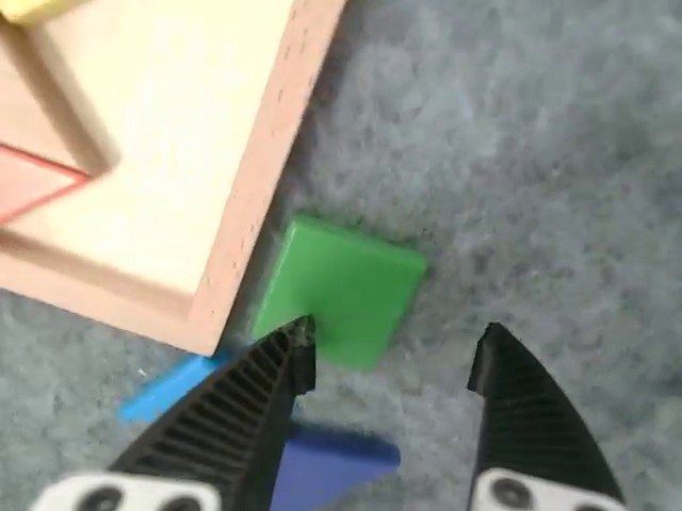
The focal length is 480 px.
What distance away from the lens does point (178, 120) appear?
0.112m

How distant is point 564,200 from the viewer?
12.0 cm

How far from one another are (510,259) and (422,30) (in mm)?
61

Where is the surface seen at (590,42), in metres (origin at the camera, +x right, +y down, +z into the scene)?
(0.056, -0.045, 0.106)

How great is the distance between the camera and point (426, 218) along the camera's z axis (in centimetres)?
12.3

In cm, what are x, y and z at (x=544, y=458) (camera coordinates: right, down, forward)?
(3.5, 3.5, 8.1)

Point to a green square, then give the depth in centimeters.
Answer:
(342, 293), 12.0 centimeters

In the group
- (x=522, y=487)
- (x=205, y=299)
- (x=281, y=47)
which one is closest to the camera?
(x=522, y=487)

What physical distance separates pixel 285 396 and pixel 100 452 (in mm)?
83

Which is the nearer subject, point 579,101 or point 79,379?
point 579,101

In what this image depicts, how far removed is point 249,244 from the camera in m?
0.116

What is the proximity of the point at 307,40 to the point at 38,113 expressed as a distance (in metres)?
0.059

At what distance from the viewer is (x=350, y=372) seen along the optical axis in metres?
0.140

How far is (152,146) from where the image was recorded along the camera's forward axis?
114 mm

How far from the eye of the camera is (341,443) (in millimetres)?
145

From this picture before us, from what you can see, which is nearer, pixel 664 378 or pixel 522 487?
pixel 522 487

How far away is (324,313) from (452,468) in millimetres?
73

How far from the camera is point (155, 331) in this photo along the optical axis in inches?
4.92
